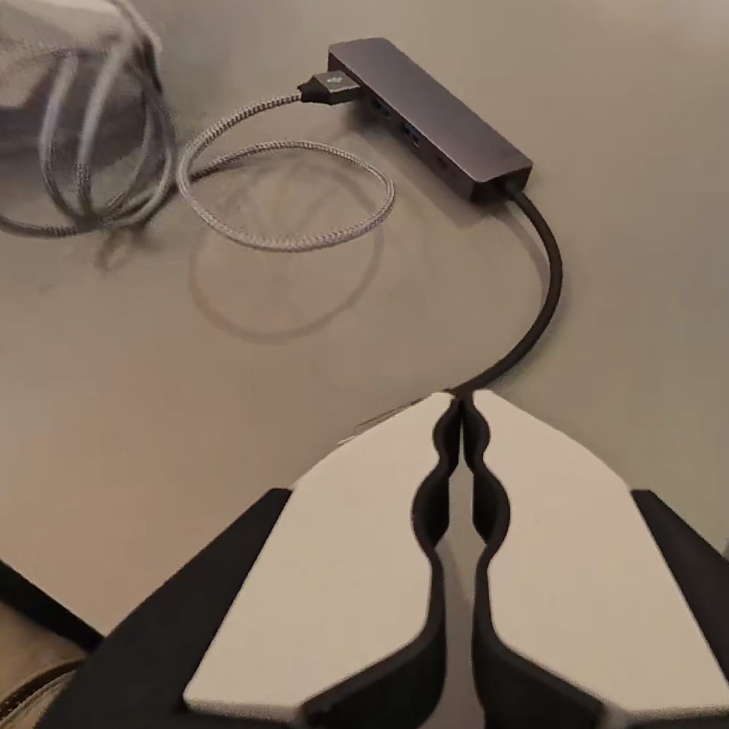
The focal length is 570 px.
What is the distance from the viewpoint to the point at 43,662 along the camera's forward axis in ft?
0.956

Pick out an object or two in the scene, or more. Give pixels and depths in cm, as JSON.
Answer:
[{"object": "hub", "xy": [433, 121], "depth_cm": 24.3}]

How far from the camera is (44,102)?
322 mm

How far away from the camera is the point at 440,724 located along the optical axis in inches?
6.22

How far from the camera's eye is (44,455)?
0.763 ft

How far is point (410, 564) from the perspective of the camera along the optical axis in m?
0.078

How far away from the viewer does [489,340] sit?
0.212m

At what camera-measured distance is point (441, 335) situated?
0.218 meters

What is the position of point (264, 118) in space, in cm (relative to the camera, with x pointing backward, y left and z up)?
(-28.8, 3.8, 10.8)

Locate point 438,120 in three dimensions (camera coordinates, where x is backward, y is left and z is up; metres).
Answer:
(-0.244, -0.035, 0.097)

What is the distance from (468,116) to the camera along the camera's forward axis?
0.248m
